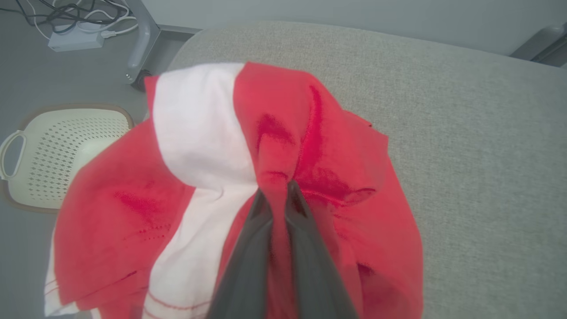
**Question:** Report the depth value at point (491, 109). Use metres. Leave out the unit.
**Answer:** 0.210

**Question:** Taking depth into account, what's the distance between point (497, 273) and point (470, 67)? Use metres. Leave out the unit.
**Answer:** 0.206

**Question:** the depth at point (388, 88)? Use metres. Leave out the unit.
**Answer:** 0.221

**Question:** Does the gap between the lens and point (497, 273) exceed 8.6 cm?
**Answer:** Yes.

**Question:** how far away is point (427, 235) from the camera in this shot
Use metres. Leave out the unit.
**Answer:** 0.171

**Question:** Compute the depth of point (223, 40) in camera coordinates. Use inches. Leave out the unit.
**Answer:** 10.4

